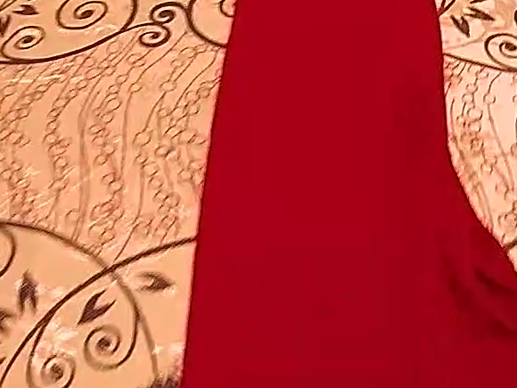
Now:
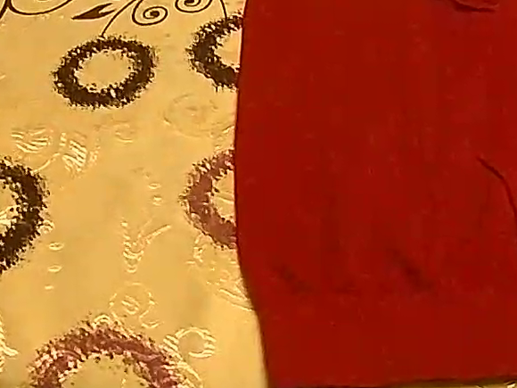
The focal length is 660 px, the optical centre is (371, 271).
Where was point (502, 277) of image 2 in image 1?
out of view
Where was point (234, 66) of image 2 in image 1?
out of view
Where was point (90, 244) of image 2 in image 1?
out of view
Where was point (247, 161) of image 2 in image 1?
out of view
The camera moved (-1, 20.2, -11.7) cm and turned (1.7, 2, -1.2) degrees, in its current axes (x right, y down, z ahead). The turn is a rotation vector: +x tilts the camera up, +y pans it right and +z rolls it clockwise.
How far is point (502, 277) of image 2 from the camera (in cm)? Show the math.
In image 1: out of view, so can't triangulate
Depth ≈ 29.7 cm
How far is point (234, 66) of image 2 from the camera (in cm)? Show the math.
In image 1: out of view, so can't triangulate
Depth ≈ 34.7 cm
